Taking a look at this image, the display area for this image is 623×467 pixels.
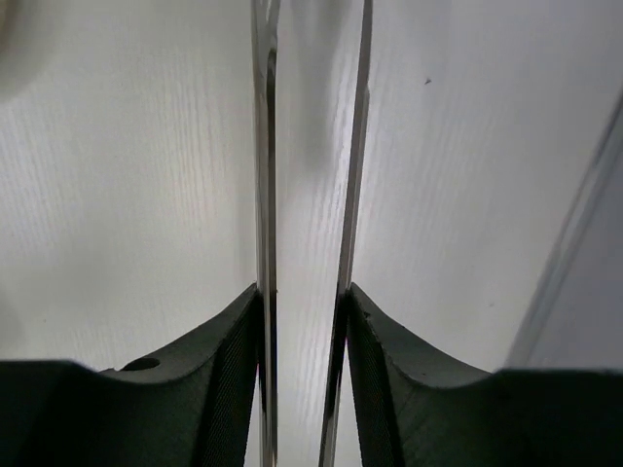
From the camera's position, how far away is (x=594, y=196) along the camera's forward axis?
8.71 inches

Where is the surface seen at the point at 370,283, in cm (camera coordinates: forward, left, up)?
(24.1, -3.7, -3.0)

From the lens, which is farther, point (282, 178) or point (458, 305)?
point (458, 305)

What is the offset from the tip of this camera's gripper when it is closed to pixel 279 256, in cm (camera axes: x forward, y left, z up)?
(7.9, 1.5, 0.8)

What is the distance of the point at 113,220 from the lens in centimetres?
21.3

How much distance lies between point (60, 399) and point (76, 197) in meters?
0.20

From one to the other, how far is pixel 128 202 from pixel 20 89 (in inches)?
2.75

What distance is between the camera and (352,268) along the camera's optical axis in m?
0.23

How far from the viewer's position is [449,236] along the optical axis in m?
0.23

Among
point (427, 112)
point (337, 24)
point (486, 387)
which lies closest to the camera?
point (486, 387)

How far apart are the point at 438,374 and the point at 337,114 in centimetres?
15.2

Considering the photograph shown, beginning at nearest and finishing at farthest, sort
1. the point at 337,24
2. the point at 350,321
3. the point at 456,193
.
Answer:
the point at 350,321 → the point at 337,24 → the point at 456,193

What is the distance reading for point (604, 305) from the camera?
0.25 metres

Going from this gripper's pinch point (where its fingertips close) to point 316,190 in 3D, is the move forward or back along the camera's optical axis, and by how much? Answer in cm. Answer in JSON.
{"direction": "forward", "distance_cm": 6.2}

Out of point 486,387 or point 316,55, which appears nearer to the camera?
point 486,387

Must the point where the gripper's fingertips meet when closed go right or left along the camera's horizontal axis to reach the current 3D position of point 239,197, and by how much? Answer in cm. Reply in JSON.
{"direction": "left", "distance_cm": 3.6}

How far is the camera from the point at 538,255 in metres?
0.24

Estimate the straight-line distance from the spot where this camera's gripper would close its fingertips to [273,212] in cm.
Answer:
7.7

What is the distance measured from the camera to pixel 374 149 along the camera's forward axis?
202mm

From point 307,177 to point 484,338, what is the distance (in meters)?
0.17

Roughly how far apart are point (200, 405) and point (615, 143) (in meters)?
0.25

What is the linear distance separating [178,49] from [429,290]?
7.76 inches

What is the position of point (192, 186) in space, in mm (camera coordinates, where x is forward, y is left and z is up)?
(206, 64, 27)

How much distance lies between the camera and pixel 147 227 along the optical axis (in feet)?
0.71

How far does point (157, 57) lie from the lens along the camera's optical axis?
0.18 metres

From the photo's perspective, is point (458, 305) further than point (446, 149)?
Yes

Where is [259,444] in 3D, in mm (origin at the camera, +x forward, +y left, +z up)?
(298, 41, -163)
